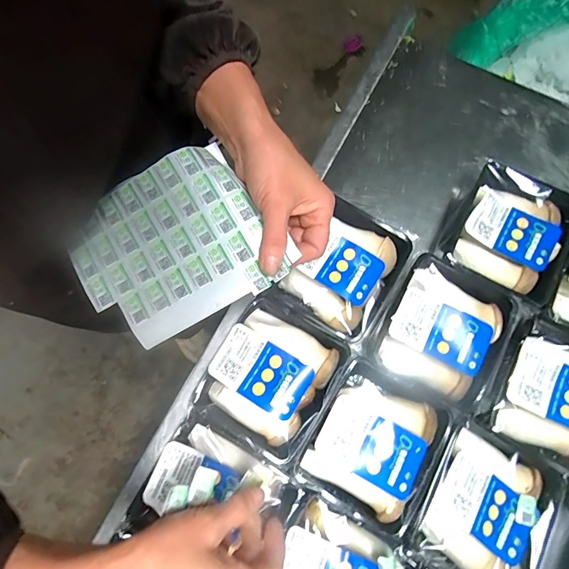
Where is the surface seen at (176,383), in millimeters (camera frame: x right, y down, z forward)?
(-345, 315, 1200)

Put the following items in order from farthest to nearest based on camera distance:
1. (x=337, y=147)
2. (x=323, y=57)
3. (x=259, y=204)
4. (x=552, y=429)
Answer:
(x=323, y=57), (x=337, y=147), (x=552, y=429), (x=259, y=204)

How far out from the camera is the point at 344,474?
0.370m

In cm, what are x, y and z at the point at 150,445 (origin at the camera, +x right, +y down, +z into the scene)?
(-14.2, 17.0, 39.7)

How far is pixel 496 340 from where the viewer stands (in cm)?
41.3

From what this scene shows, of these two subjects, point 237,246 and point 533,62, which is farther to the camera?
point 533,62

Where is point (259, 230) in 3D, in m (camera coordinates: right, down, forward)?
(-0.020, -0.045, 0.312)

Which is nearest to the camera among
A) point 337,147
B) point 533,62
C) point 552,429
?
point 552,429

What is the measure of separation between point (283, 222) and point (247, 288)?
6.2 centimetres

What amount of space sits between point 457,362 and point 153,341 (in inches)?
11.84

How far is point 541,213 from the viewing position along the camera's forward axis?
1.408ft

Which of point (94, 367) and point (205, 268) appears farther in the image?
point (94, 367)

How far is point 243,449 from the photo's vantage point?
382mm

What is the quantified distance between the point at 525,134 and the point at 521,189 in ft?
0.405

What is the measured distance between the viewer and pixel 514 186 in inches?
17.09

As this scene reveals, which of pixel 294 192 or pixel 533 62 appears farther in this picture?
pixel 533 62

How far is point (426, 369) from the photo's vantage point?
393mm

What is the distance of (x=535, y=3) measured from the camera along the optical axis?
752mm

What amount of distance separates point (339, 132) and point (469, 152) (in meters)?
0.177

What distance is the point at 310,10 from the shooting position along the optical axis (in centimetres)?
157.0

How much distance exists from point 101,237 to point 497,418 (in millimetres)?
424

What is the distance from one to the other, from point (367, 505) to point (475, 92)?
1.789 feet

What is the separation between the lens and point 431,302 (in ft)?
1.322
